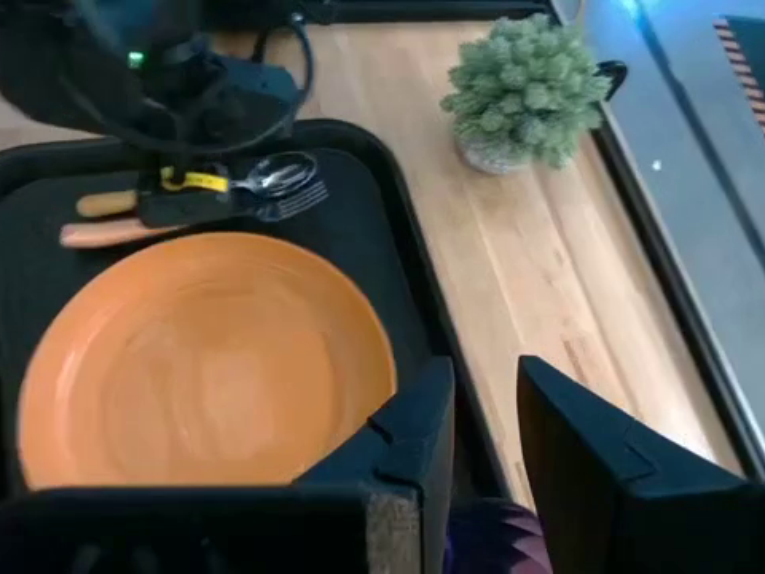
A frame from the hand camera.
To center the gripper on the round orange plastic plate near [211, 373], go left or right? Left for the round orange plastic plate near [211, 373].
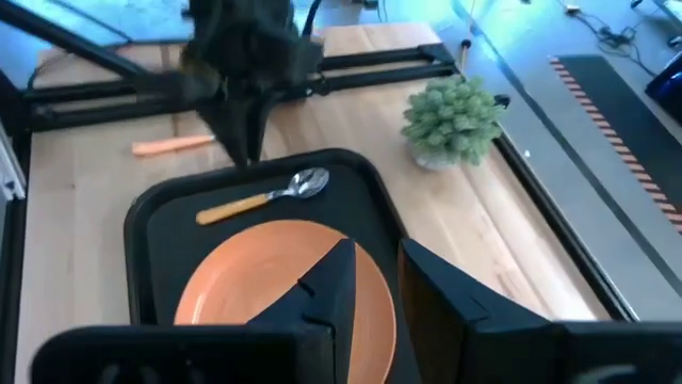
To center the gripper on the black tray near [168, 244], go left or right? Left for the black tray near [168, 244].
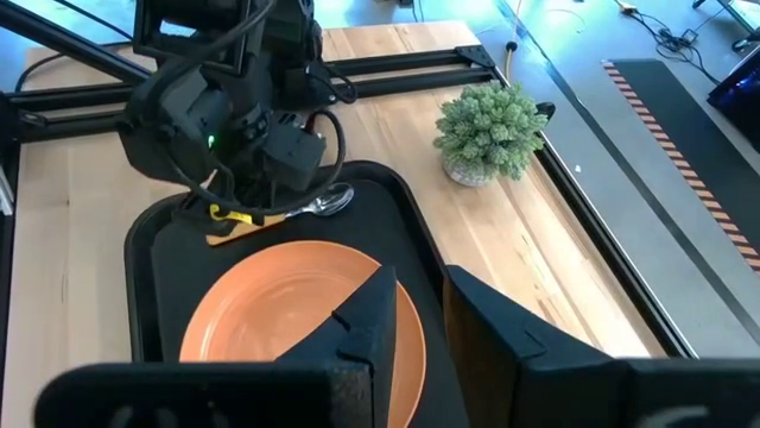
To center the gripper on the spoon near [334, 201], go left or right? Left for the spoon near [334, 201].
